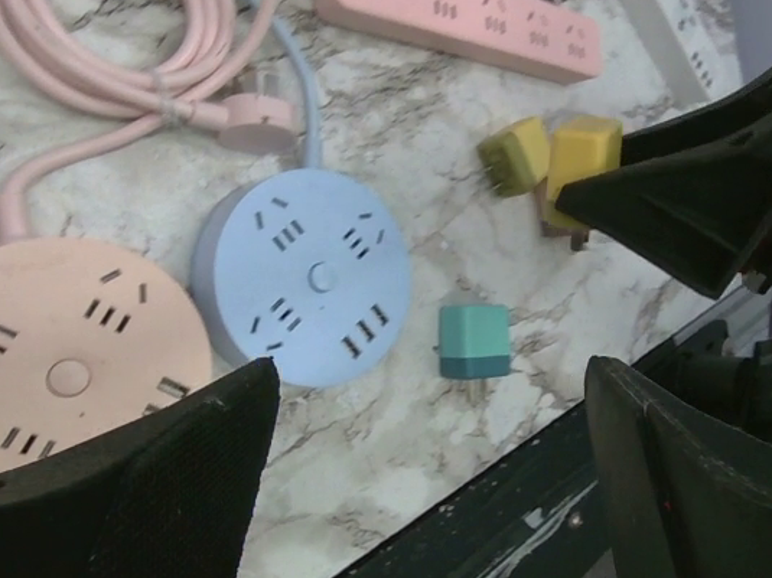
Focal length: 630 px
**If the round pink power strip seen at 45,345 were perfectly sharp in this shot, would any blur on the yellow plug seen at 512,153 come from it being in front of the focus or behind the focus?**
behind the focus

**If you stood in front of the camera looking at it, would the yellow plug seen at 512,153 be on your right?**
no

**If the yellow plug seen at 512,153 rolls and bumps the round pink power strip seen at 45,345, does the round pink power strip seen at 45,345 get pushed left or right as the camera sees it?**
left

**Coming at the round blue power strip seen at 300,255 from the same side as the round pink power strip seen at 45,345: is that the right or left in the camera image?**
left

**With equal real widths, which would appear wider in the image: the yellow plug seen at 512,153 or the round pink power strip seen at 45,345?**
the round pink power strip

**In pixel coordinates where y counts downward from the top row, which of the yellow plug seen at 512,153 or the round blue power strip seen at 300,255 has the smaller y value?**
the yellow plug

